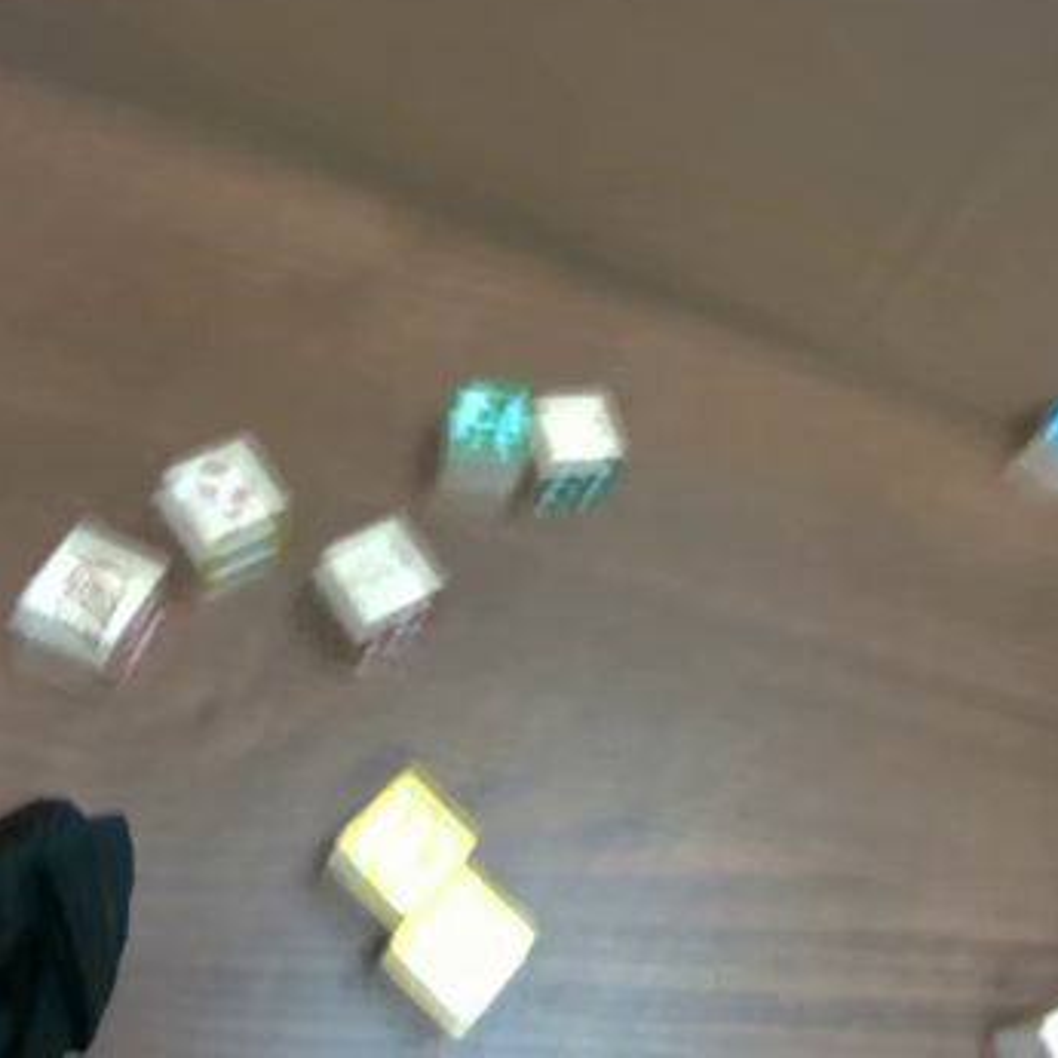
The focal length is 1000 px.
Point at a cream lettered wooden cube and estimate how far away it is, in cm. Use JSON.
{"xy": [464, 939], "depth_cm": 27.1}
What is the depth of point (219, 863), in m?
0.29
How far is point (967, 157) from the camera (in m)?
0.41
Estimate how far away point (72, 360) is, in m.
0.37
